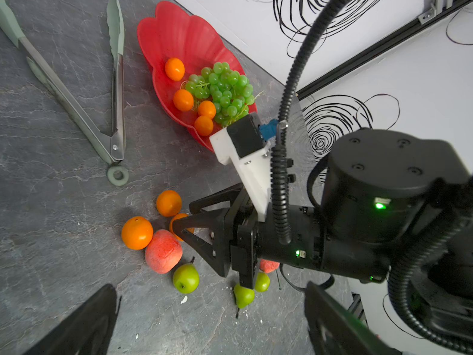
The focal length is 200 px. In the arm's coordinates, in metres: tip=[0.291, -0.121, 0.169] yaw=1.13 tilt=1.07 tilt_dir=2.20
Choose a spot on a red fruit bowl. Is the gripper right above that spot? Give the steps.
Red fruit bowl: at (178, 35)
Spot straight below the gripper: (102, 282)
Gap right in the picture: about 0.041 m
Gap up in the picture: about 0.360 m
Picture right, in the arm's axes = (cos(yaw), sin(yaw)) = (cos(1.13), sin(1.13)) = (0.427, 0.904)
Picture up, in the arm's axes = (-sin(yaw), cos(yaw)) = (-0.904, 0.427)
Move = gap right * picture right + gap up * picture up = 0.041 * (0.427, 0.904) + 0.360 * (-0.904, 0.427) = (-0.308, 0.191) m
New position = tip + move = (0.291, -0.121) + (-0.308, 0.191) = (-0.017, 0.070) m
Distance to move = sqrt((-0.308)^2 + 0.191^2) = 0.362 m
Lined up (within 0.02 m)? 0.362 >= 0.02, so no
